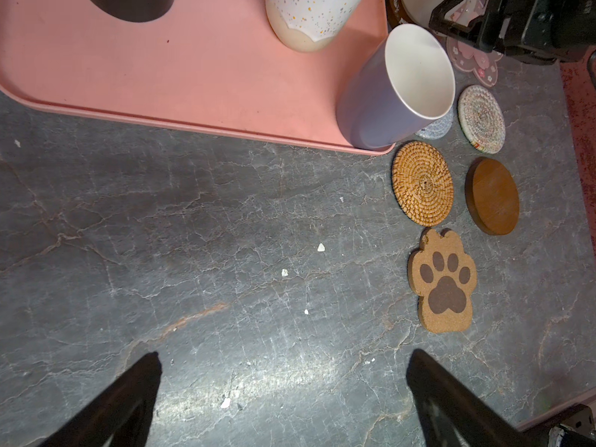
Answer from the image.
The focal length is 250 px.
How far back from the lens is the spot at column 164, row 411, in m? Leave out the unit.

0.196

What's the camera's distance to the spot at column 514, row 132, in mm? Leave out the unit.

459

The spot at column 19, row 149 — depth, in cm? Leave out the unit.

17.7

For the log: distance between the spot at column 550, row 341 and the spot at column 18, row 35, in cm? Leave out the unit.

72.8

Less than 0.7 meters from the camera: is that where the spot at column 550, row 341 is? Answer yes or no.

Yes.

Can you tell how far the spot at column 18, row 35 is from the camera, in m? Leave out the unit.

0.182

